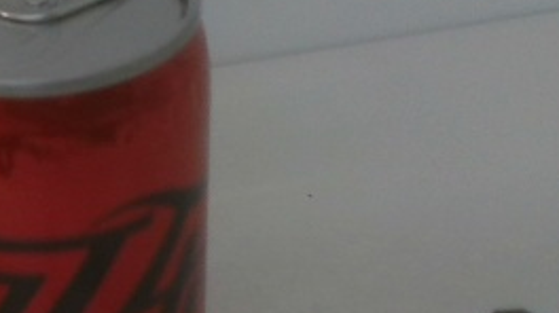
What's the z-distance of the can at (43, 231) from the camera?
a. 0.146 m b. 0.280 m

a

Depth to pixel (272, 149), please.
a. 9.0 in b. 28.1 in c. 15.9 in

c

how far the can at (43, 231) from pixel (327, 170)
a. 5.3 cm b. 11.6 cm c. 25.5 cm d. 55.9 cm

c

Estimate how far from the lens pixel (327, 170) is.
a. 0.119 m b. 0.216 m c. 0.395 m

c

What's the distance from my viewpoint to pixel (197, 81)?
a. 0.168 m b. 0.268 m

a

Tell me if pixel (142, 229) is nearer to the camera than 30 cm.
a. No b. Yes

b

